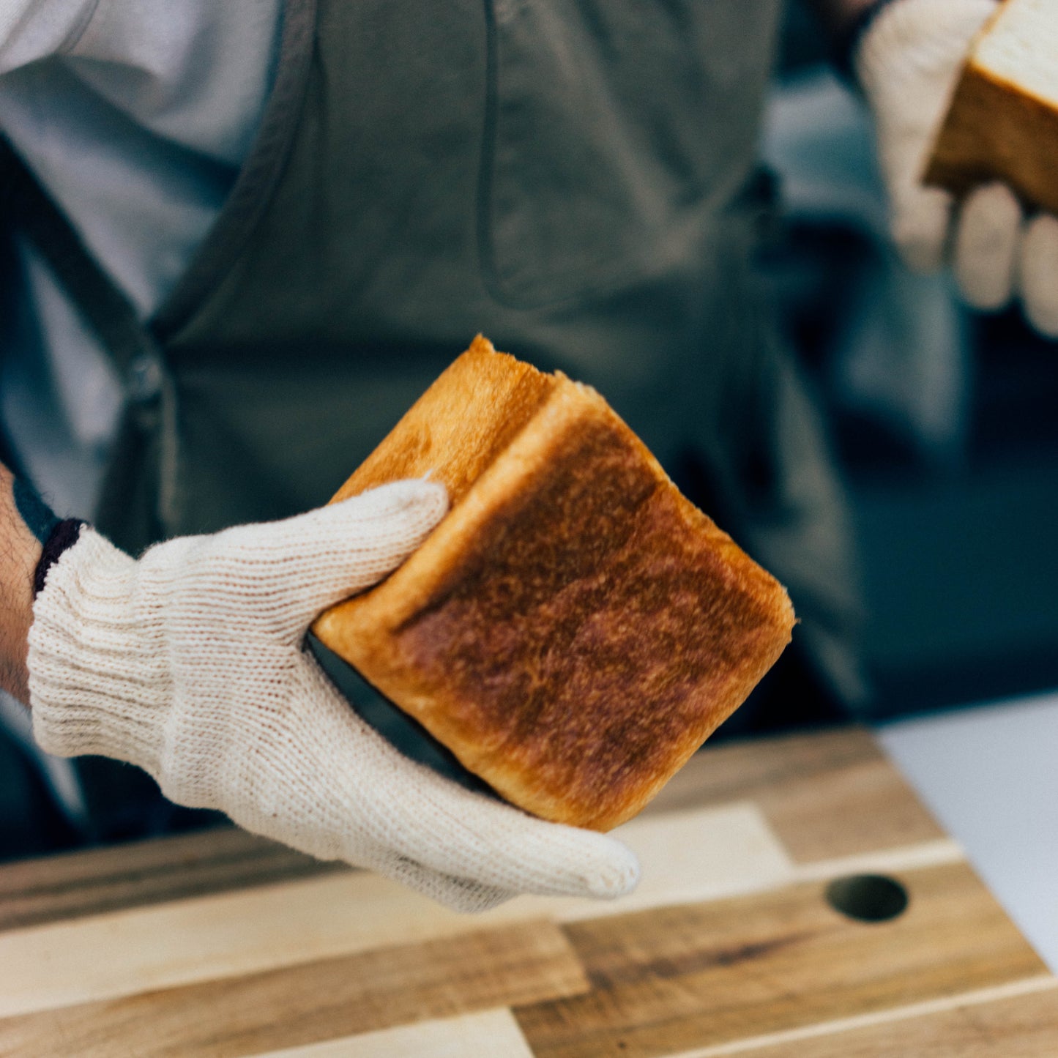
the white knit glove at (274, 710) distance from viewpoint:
0.50 meters
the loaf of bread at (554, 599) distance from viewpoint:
0.48 meters
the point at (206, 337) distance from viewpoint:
0.61 meters
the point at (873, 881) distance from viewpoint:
0.64 meters
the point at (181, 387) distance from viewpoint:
0.62 meters
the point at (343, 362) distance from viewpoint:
0.65 meters
